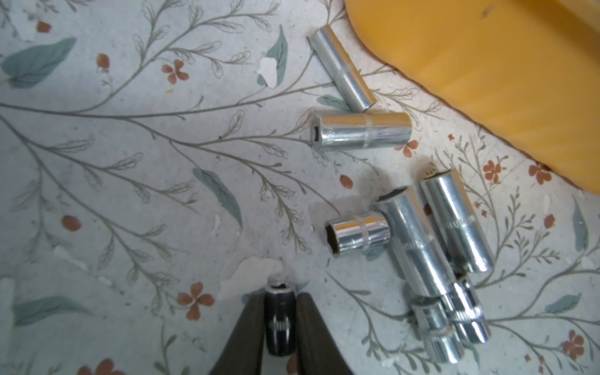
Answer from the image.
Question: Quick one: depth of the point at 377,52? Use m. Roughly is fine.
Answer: 0.12 m

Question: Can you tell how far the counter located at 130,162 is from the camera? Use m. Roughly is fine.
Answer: 0.10 m

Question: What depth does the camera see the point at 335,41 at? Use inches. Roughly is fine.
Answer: 4 in

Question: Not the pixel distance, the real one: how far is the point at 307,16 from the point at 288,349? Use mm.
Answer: 157 mm

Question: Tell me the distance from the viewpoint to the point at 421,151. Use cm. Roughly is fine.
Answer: 12 cm

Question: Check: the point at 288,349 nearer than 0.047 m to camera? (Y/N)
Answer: N

